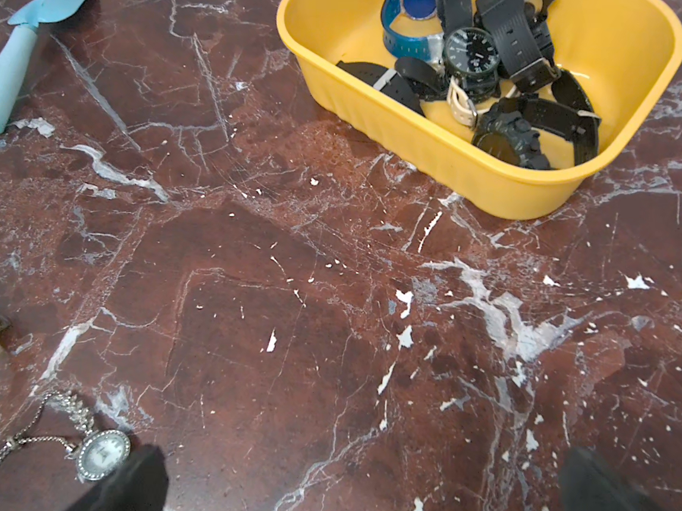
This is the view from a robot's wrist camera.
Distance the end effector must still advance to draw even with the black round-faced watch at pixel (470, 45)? 0.248 metres
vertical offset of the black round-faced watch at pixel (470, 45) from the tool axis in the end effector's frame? up: 0.073 metres
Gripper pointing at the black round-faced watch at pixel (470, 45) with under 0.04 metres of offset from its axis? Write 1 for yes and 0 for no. 0
